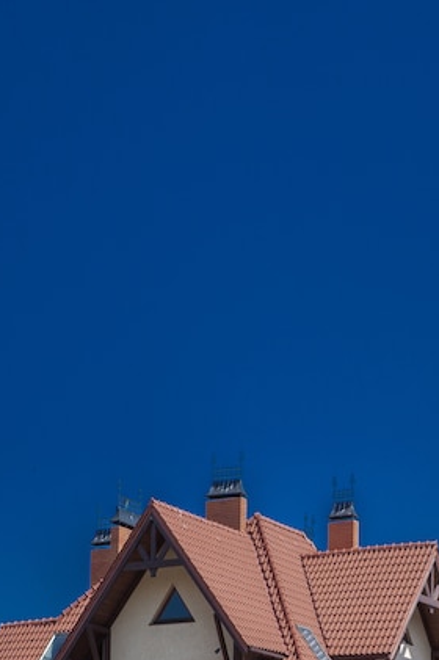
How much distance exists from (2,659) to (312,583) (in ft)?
24.3

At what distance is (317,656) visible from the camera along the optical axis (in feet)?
108

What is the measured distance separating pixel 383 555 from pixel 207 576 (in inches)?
194

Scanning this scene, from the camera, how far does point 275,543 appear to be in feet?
118

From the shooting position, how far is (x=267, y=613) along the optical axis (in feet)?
109

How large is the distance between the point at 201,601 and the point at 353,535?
6.72m

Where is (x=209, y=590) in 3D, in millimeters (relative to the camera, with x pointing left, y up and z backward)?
(189, -4863, -31752)

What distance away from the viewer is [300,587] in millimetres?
35271

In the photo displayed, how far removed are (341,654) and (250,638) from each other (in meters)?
2.66

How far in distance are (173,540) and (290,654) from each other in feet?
10.2

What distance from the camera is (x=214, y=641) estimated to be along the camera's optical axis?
32.7m

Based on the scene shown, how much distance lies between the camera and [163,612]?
3350 centimetres

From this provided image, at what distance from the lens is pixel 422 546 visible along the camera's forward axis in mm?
35335

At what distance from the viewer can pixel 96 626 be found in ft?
110

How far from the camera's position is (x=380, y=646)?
3293cm

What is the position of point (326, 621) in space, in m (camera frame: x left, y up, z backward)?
(-2.18, -5.91, -34.45)

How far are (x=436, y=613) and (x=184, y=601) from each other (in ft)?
19.3

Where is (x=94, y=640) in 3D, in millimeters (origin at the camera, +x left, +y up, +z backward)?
(2473, -6163, -33680)
